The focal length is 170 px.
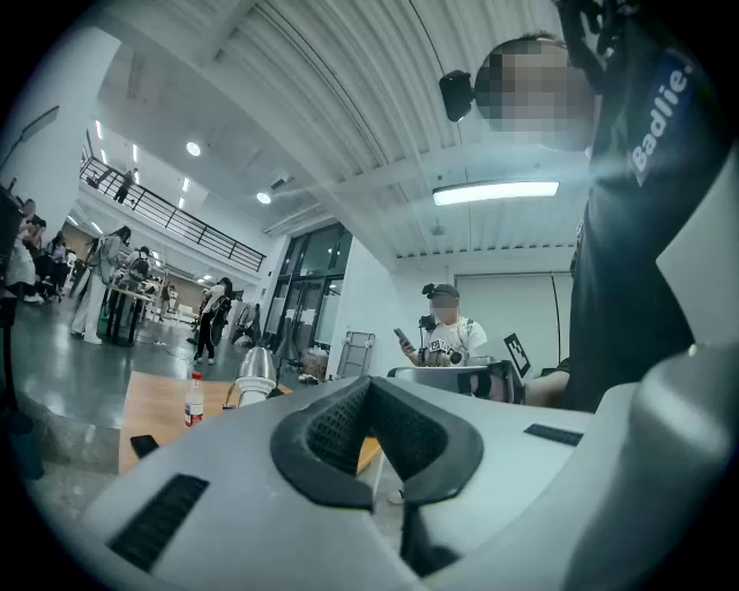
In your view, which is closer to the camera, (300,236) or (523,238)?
(523,238)

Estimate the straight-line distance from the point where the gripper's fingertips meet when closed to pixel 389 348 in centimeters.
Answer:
296.0

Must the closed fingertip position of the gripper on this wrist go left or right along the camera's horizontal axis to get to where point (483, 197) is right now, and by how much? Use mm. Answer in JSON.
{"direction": "right", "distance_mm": 1020}

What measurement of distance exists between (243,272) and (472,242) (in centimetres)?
638.8

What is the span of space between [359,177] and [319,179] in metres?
0.430

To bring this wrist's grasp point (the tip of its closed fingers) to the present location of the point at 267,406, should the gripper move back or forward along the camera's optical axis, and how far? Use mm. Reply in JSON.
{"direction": "back", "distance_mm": 45}

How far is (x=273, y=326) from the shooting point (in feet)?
16.158

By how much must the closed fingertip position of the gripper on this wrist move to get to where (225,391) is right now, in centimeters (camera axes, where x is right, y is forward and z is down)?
(-81.9, 62.8, 50.3)

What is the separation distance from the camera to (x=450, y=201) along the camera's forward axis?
144.0 cm

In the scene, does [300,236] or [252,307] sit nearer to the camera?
[252,307]

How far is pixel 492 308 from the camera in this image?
2.430m

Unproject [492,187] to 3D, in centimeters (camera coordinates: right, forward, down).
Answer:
(104.5, 117.3, -90.6)

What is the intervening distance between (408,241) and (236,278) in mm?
5558

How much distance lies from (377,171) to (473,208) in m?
1.234

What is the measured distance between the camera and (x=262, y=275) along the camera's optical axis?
5.459 meters

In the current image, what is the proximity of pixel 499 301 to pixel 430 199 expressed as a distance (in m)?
1.923

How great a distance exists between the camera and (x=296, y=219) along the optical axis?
5026 mm

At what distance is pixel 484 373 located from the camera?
0.149 m

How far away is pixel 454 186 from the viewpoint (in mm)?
1310

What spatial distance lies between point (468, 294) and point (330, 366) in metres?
2.856

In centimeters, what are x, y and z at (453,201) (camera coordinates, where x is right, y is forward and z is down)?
(78.1, 143.7, -86.6)

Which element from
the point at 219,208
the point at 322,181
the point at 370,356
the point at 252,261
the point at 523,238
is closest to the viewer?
the point at 322,181

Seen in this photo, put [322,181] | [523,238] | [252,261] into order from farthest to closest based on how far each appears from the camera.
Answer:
[252,261] → [523,238] → [322,181]

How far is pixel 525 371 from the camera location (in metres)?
0.161

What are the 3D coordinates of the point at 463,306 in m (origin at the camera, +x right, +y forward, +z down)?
(1.535, 2.658, 0.214)

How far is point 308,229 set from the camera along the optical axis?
17.668 ft

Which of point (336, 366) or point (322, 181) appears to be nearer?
point (322, 181)
